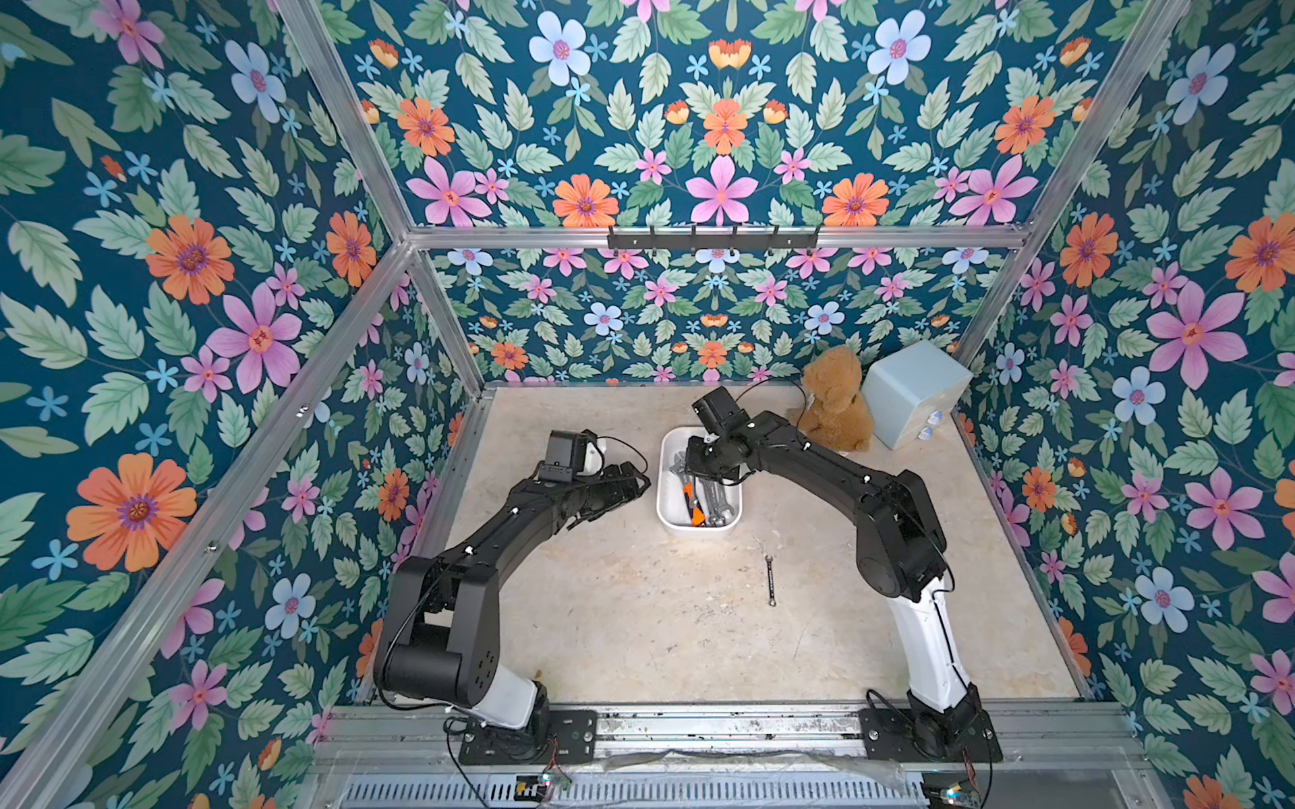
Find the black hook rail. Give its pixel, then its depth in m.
(693, 241), 0.945 m
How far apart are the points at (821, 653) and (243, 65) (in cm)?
117.7
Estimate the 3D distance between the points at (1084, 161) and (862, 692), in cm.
95.1
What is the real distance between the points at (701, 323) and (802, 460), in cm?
58.1
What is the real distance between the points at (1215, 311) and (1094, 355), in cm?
18.8
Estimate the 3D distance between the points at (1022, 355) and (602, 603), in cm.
96.1
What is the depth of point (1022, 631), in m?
0.85
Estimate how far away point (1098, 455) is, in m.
0.82
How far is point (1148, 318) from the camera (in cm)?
73.1
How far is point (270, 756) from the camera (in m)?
0.67
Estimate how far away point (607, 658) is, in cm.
83.5
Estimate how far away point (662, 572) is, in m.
0.93
